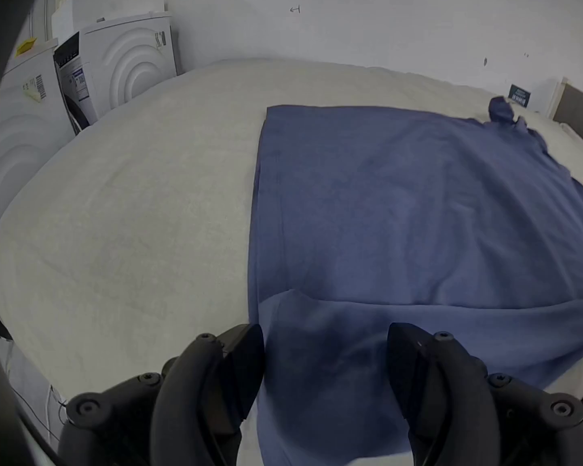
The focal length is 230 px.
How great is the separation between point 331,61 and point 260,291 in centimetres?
113.4

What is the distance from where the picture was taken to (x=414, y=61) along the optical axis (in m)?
0.778

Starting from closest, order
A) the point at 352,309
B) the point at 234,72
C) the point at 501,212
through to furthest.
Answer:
the point at 352,309, the point at 501,212, the point at 234,72

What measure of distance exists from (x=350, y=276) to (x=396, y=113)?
0.323 metres

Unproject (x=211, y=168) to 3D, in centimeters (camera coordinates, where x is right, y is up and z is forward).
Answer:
(-8.9, 6.9, 23.6)

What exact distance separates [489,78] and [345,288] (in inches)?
55.78

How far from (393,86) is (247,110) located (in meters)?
0.416

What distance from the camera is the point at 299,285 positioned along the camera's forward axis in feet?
0.468

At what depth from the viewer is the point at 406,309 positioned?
0.133 metres

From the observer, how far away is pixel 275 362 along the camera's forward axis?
118mm

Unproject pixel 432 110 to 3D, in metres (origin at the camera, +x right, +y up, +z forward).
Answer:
(0.281, 0.252, 0.362)

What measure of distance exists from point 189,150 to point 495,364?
373 mm

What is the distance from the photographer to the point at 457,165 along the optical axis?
0.222 metres

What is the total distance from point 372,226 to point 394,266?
3.7 cm

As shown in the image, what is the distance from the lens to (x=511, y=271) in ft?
0.414

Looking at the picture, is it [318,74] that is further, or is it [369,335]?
[318,74]

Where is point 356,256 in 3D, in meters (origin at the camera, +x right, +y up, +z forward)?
(0.045, -0.016, 0.154)

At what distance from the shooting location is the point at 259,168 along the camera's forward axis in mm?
227

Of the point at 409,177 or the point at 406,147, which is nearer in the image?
the point at 409,177

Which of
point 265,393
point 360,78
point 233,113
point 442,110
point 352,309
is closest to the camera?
point 265,393

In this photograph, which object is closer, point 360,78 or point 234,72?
point 360,78

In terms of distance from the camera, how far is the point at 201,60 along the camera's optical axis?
935 millimetres

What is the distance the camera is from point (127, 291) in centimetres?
14.6
